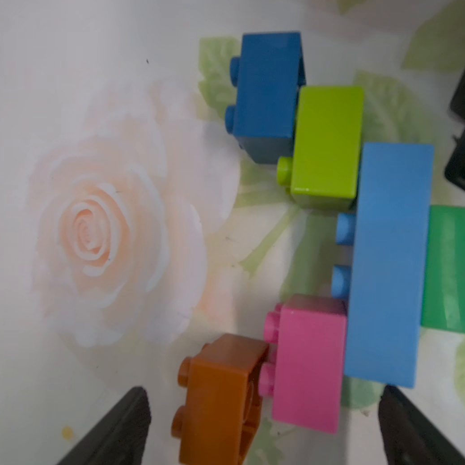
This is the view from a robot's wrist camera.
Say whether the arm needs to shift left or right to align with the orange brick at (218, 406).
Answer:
left
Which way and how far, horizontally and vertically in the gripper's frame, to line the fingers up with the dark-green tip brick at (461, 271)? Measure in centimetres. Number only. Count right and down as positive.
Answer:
5.5, -4.1
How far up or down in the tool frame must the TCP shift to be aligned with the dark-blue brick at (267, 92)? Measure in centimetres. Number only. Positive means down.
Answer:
-8.2
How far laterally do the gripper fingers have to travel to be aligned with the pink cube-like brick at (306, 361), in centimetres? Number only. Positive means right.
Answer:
1.2
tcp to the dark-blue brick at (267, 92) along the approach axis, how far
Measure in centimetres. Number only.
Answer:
4.6
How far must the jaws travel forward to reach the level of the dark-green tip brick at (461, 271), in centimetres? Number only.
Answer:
0.9
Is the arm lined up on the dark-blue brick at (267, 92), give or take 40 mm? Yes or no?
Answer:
No
